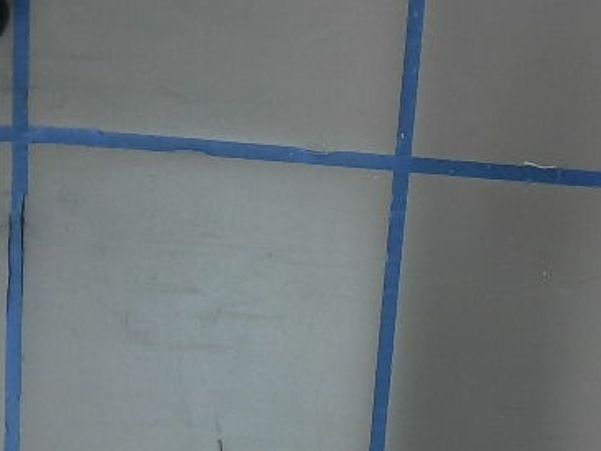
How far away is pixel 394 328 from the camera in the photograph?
48.5 cm

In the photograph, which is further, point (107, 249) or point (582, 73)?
point (107, 249)

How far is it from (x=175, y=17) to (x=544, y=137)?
9.42 inches

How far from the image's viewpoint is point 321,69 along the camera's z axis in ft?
1.55

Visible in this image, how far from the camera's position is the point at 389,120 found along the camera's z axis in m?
0.47

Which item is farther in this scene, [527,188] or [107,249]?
[107,249]

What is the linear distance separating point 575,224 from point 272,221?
7.53 inches

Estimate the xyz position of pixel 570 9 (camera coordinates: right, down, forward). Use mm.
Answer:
(164, -132, 453)

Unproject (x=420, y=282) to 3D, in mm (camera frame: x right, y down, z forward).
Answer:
(77, 36, 480)

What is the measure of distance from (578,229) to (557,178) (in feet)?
0.12

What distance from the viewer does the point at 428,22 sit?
1.522 ft

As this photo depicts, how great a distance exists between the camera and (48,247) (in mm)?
505

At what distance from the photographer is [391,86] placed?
0.47 m

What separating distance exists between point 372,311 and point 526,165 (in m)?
0.13

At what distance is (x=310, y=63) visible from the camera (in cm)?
47.4

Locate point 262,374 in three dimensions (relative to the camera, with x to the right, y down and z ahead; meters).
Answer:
(-0.024, 0.097, 0.498)

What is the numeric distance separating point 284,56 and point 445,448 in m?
0.27

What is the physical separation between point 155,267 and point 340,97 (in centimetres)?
16.0

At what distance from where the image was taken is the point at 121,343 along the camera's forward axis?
1.660ft

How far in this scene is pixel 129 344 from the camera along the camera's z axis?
50.5 cm
